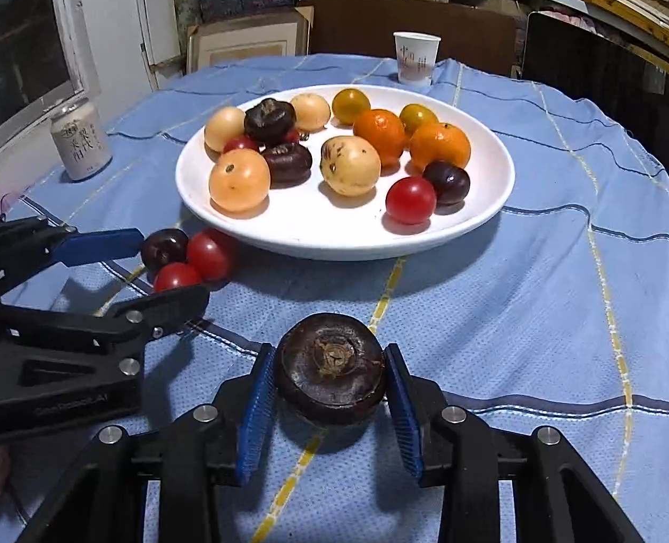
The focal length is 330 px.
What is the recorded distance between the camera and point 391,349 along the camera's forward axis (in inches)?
4.40

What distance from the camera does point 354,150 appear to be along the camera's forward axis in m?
0.195

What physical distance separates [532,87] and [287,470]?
27.13 inches

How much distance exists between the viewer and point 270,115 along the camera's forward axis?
22.3cm

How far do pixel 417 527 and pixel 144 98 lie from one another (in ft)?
2.153

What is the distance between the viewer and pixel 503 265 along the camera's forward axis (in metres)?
0.183

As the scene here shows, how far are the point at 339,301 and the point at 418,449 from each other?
109mm

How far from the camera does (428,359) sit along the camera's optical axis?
14.7 cm

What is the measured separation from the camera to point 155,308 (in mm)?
118

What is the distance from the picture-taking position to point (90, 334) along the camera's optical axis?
8.7cm

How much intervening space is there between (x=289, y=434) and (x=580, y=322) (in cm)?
17.2

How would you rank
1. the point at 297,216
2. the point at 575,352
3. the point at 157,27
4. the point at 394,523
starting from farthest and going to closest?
1. the point at 157,27
2. the point at 297,216
3. the point at 575,352
4. the point at 394,523

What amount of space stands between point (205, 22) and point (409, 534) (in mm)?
1931

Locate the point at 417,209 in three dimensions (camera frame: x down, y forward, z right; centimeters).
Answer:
(-3.6, 18.1, 4.8)

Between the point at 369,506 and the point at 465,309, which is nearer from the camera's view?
the point at 369,506

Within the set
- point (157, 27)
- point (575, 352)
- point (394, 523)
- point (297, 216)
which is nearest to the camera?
point (394, 523)

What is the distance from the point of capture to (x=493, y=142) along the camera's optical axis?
0.757ft

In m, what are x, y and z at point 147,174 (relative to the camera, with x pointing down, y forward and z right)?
(-0.095, 0.273, -0.183)

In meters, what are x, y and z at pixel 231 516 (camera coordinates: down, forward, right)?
(0.098, 0.099, -0.041)

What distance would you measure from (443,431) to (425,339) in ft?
0.280

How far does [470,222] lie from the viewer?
0.516 feet

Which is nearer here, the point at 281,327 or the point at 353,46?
the point at 281,327

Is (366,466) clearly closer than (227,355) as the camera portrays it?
Yes
